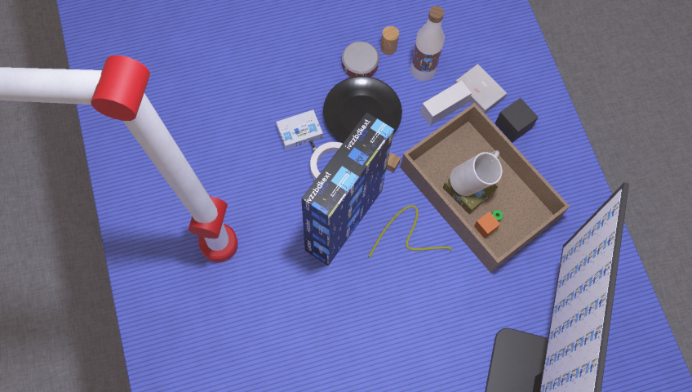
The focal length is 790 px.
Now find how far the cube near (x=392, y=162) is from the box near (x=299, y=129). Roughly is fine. 22 cm
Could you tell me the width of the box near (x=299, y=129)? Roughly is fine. 9 cm
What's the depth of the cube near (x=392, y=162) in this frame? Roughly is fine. 170 cm
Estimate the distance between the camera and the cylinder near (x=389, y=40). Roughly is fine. 177 cm
